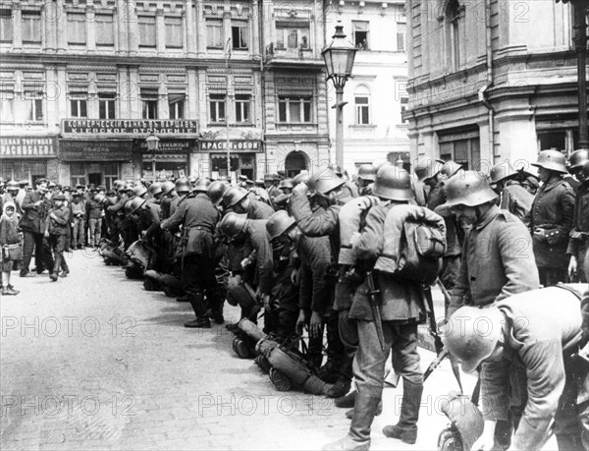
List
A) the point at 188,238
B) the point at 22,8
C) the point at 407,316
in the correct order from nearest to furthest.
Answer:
the point at 407,316 → the point at 188,238 → the point at 22,8

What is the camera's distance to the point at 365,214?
567 cm

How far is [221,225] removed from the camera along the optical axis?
864 cm

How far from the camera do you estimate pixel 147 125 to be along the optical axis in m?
35.2

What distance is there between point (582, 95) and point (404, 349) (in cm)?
832

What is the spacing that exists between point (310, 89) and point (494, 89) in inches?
870

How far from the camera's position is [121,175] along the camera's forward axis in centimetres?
3519

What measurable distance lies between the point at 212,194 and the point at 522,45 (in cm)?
906

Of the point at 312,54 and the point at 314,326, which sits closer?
the point at 314,326

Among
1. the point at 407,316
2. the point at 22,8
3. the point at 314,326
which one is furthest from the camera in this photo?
the point at 22,8

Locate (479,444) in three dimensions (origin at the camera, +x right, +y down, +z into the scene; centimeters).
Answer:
(111, 131, 417)

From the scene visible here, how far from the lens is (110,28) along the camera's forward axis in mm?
35719

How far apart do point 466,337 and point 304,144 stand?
114 feet

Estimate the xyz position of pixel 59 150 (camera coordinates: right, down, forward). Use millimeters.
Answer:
(-11562, -3669, 34156)

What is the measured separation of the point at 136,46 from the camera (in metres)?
35.8

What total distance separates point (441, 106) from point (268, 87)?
18862 millimetres

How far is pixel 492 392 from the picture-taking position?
4363mm

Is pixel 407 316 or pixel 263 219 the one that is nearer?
pixel 407 316

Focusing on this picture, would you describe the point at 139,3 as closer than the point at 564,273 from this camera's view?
No

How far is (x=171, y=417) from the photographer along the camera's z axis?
6188mm

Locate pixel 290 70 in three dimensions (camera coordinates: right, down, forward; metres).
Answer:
(-0.24, -8.34, 37.34)

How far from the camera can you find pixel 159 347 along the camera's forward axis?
9062 mm

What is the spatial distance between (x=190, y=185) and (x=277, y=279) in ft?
22.2
